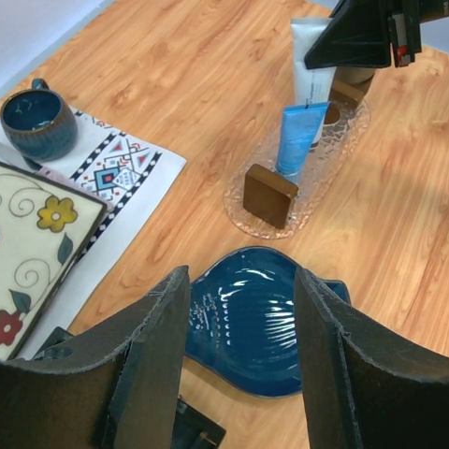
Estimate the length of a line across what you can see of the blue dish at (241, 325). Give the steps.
Real size ≈ 14.9 cm
Opposite edges: (240, 249), (243, 389)
Size in pixels = √((243 − 240)² + (389 − 249)²) = 140 px
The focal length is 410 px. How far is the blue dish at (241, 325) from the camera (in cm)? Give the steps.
Distance from the camera = focal length × real size / size in pixels = 410 × 14.9 / 140 = 43.6 cm
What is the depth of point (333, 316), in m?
0.097
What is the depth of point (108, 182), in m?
0.530
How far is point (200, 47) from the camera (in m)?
0.654
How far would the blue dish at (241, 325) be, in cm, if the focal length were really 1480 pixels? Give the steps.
Distance from the camera = focal length × real size / size in pixels = 1480 × 14.9 / 140 = 157.5 cm
